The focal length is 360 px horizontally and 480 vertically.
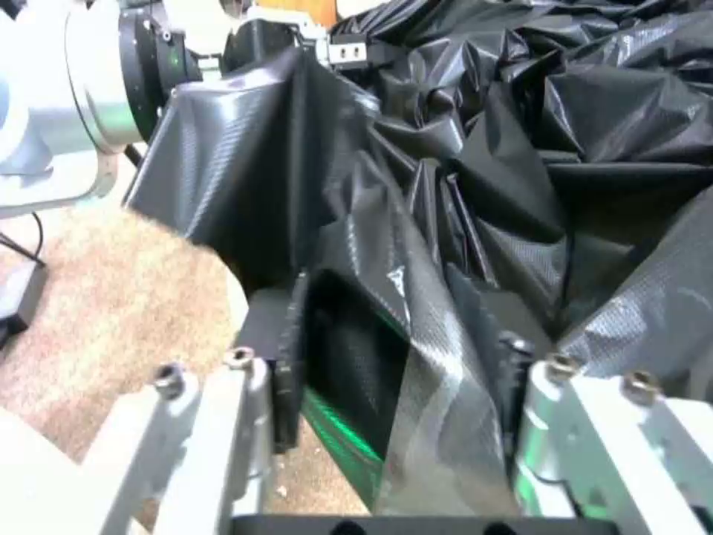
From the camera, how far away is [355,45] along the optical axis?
0.864 feet

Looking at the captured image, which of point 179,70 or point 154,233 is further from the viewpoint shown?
point 154,233

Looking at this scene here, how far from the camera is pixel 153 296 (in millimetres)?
711

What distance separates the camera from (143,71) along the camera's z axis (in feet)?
0.74

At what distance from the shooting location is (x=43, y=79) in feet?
0.71

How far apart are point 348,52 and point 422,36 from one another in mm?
56

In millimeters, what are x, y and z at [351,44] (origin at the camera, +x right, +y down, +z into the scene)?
(-2, -122, 263)

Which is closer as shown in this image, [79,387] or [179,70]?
[179,70]

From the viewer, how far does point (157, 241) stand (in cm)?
81.1

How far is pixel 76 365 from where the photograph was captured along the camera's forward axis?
0.63 m

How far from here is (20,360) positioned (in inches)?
25.50

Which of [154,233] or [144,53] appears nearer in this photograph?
[144,53]

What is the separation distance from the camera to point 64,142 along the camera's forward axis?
233 mm

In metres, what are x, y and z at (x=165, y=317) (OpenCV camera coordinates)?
(-0.355, 0.070, 0.676)

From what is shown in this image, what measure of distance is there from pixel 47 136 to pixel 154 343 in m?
0.47

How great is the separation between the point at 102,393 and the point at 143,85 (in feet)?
1.69

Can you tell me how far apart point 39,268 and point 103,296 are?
185 mm

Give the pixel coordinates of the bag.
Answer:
(416, 313)
